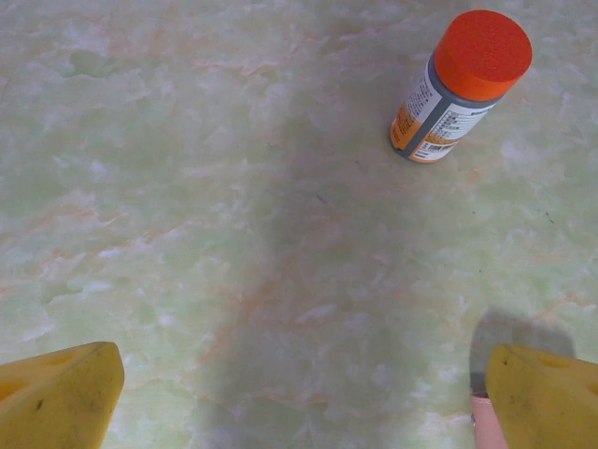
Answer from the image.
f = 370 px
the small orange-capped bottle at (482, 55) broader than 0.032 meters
Yes
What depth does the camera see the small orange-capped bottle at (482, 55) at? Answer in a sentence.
The camera sees the small orange-capped bottle at (482, 55) at a depth of 207 millimeters.
